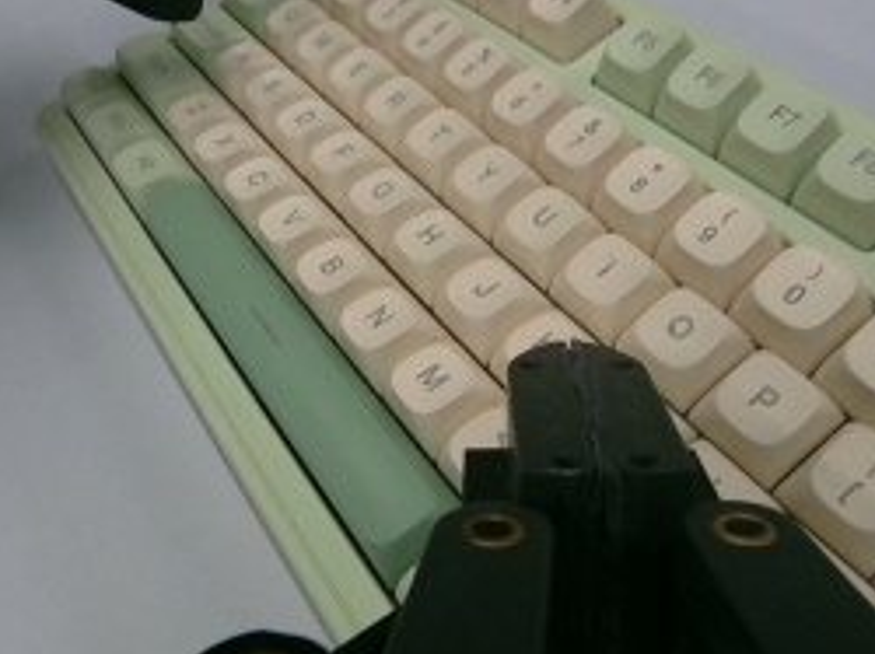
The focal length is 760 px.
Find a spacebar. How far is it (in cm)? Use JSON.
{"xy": [386, 491], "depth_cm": 12.8}
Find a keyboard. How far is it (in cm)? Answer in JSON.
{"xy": [435, 166], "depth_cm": 16.8}
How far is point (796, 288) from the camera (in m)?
0.128
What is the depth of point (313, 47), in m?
0.202
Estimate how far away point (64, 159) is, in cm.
21.1
